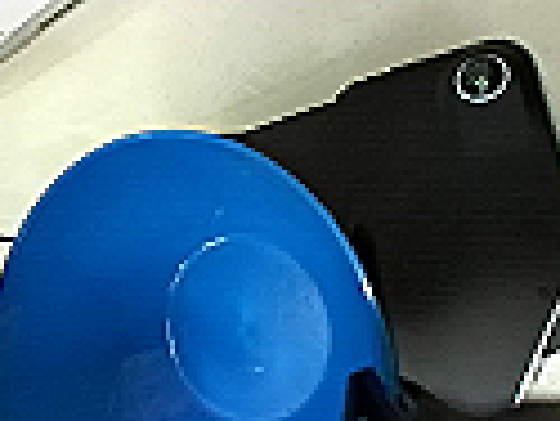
How far are pixel [20, 284] and the blue bowl located at [176, 297] from each other? (Unit: m) Roughly 0.068 m in a straight line.
In this picture, how far from the camera is the blue bowl located at [176, 297]? (Unit: m) 0.211 m from the camera.
How much distance separates the camera from pixel [212, 324]? (Unit: m) Around 0.200 m.
Could you estimate how far pixel [159, 78] is from the camera? (Unit: m) 1.125 m, roughly.
Tell me which of pixel [508, 356] and pixel [405, 203] is more distant from the lens. Pixel [405, 203], by depth.
What's the distance between pixel [212, 324] and pixel [159, 78]? (Unit: m) Close to 1.054 m.
Compute the depth of pixel [275, 288] in camera coordinates. (Unit: m) Maybe 0.188 m.
